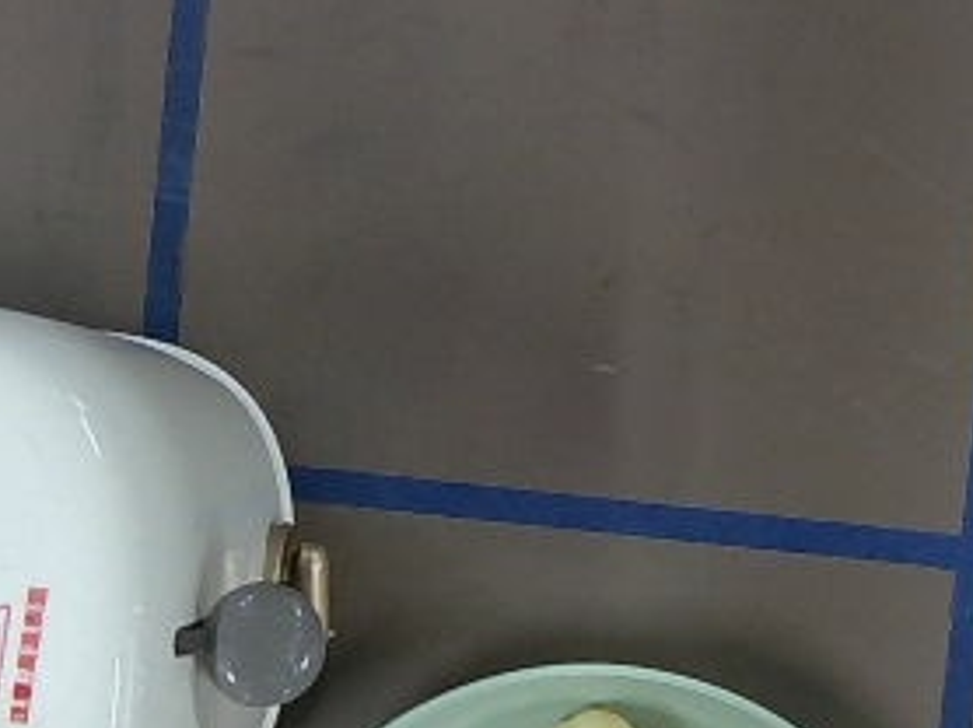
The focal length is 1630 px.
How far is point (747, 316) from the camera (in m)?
0.46
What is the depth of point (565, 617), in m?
0.47
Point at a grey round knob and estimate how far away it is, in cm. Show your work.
Pixel: (260, 642)
Edges: (218, 603), (302, 687)
Size in pixels = √((302 - 218)² + (687 - 603)²) = 119 px
Real size ≈ 2.3 cm
Distance = focal length × real size / size in pixels = 1630 × 2.3 / 119 = 31.5 cm
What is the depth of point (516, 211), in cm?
46.0
